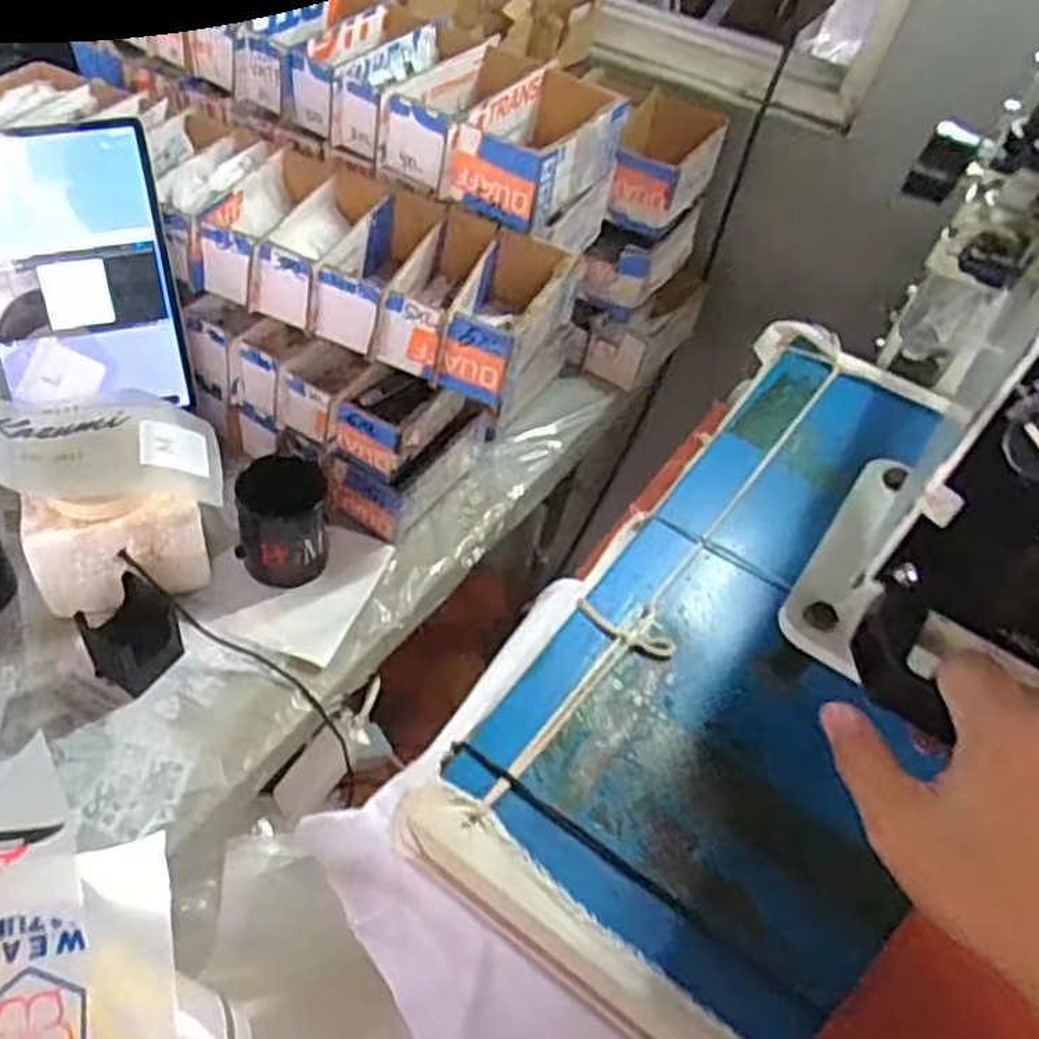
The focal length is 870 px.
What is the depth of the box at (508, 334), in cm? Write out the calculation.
Edge pixels: (544, 243), (479, 404)
Physical size: about 15.2 cm
Apparent size = sqrt((544 - 479)^2 + (404 - 243)^2) = 174 px
Depth = focal length * physical size / apparent size = 870 * 15.2 / 174 = 76.0 cm
